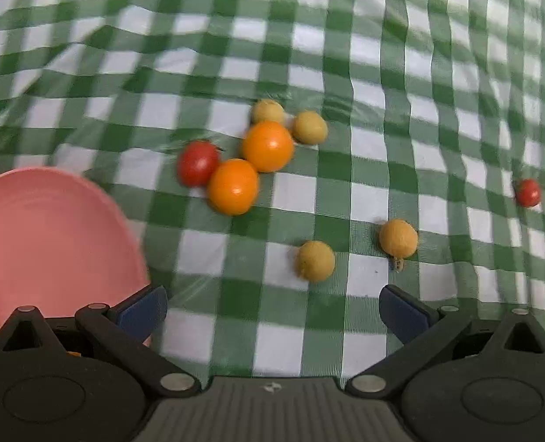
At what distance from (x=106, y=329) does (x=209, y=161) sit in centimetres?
16.2

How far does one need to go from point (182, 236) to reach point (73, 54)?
21.3cm

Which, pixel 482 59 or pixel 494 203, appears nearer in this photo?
pixel 494 203

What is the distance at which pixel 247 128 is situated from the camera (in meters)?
0.257

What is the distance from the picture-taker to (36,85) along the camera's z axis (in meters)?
0.225

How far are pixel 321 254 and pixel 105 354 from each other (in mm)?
156

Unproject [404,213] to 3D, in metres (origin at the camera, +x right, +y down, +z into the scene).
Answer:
(0.106, -0.006, 0.247)

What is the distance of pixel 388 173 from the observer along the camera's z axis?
0.845 feet

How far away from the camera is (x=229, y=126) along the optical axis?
0.255 metres

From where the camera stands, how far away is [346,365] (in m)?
0.199

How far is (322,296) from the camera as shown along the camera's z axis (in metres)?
0.217

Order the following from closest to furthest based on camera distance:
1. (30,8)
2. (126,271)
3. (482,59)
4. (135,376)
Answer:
(135,376) < (126,271) < (30,8) < (482,59)

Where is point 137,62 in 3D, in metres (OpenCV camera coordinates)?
(-0.126, -0.146, 0.259)

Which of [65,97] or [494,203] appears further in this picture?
[494,203]

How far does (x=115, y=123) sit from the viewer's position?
0.785 feet

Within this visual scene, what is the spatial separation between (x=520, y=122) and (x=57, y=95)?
0.497m

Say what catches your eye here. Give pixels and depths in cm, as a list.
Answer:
- pink plate (38, 240): 19.0 cm
- lone red tomato (528, 192): 26.7 cm
- green-and-white checked tablecloth (372, 25): 28.9 cm

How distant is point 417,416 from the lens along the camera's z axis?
0.155 ft
